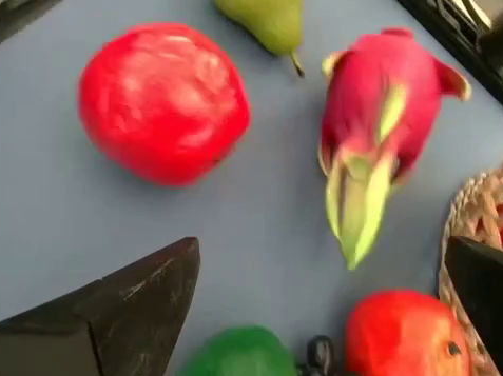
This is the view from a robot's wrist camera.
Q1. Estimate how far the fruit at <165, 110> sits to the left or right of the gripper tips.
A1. left: 0.065 m

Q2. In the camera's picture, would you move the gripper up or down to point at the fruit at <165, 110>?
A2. up

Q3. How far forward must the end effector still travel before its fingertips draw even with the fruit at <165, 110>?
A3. about 0.057 m

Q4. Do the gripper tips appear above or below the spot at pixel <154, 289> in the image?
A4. above

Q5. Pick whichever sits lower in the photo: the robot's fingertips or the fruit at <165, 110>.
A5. the robot's fingertips

